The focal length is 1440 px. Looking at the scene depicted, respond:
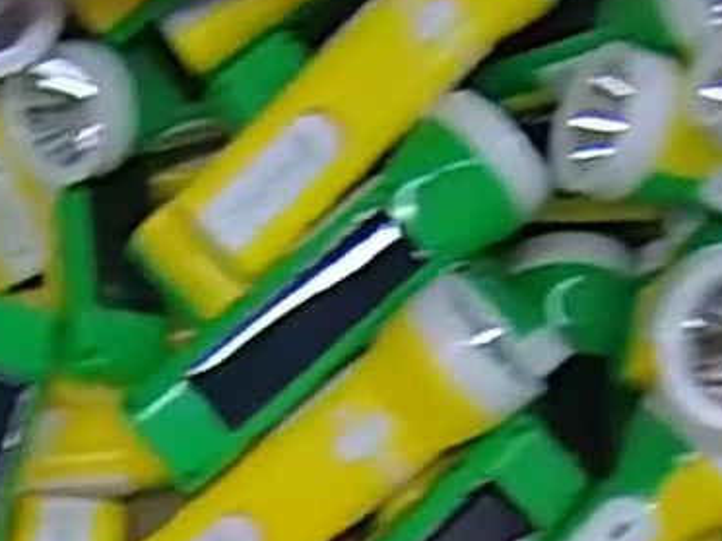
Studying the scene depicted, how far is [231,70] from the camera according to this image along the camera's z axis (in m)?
0.533

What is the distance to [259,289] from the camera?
501 millimetres

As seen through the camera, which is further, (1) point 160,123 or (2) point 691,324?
(1) point 160,123

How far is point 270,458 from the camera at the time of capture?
19.98 inches

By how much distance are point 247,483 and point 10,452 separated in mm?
83

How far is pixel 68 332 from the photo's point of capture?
0.521 m

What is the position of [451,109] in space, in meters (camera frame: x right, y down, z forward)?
(0.031, -0.056, 0.500)

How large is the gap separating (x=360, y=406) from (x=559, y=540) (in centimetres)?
8.1

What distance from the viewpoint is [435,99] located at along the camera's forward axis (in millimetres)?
505

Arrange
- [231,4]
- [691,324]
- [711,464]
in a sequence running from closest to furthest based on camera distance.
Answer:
1. [691,324]
2. [711,464]
3. [231,4]

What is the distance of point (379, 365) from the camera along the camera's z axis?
1.604 feet

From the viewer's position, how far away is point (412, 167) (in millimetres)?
502

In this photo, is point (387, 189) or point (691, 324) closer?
point (691, 324)

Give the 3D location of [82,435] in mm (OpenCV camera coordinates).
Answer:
(-107, 63, 555)

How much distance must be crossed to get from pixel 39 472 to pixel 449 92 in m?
0.202

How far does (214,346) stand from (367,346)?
0.175 feet

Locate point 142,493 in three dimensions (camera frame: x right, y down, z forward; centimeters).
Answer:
(-8.3, 8.4, 54.7)

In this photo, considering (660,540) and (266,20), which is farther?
(266,20)

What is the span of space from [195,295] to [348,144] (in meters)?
0.080

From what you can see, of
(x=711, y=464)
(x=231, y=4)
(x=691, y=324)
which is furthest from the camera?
(x=231, y=4)

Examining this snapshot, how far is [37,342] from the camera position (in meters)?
0.509

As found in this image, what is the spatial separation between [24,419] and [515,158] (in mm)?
194

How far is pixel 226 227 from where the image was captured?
0.500 m
